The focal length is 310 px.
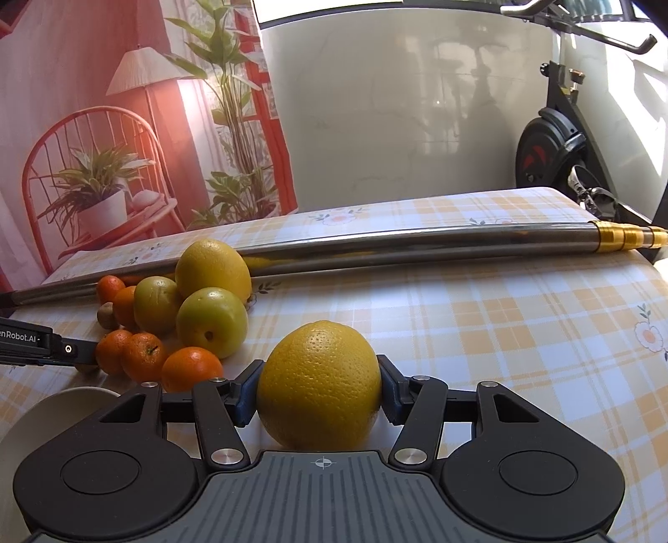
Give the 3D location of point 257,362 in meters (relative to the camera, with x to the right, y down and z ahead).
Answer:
(-0.025, 0.029, 0.126)

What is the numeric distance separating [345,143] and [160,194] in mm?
758

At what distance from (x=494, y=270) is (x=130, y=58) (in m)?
0.922

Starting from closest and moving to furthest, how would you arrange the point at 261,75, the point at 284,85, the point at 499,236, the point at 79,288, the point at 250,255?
the point at 499,236 → the point at 250,255 → the point at 79,288 → the point at 261,75 → the point at 284,85

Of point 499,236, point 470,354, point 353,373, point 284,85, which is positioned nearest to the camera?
point 353,373

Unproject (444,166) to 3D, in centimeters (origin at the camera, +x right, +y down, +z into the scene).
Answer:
(53.0, -53.6, 117.1)

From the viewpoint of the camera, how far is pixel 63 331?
0.890ft

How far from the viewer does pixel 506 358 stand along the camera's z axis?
15.3 cm

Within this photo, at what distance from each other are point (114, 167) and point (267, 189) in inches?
21.81

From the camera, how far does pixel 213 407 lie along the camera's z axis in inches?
3.10

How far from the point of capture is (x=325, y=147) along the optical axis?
117.5cm

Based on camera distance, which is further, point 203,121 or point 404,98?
point 404,98

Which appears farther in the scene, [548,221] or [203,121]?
[203,121]

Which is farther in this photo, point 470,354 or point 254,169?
point 254,169

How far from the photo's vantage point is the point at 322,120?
1.115 m

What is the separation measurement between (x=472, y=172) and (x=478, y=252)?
1.191 m

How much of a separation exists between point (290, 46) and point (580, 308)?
1.283 metres

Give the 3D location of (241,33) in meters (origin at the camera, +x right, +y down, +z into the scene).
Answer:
(-0.259, -0.876, 0.758)

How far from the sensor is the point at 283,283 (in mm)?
261

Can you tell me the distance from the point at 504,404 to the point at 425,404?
0.080 ft

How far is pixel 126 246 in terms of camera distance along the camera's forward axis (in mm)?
451

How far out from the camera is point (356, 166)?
121.5 centimetres

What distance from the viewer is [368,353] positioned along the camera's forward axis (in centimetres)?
11.5
